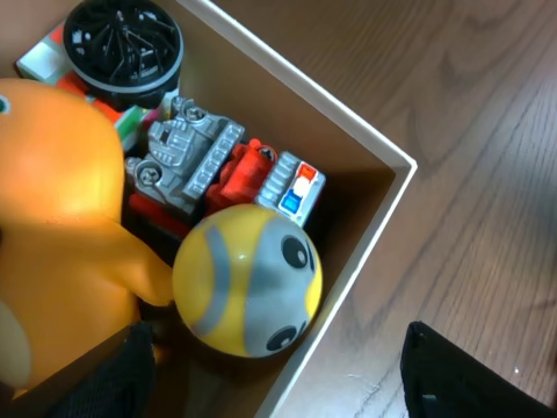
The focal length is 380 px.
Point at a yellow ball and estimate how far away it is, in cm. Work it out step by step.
Position in the image: (247, 265)
Edges: (180, 248), (314, 315)
Apparent span = sqrt((314 - 180)^2 + (315 - 248)^2) = 150 px
True span: about 5.6 cm
Depth = focal length * true span / apparent span = 380 * 5.6 / 150 = 14.2 cm
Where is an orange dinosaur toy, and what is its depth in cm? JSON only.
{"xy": [26, 151], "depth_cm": 14.2}
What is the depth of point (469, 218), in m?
0.299
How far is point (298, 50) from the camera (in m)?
0.299
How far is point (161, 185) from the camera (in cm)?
18.0
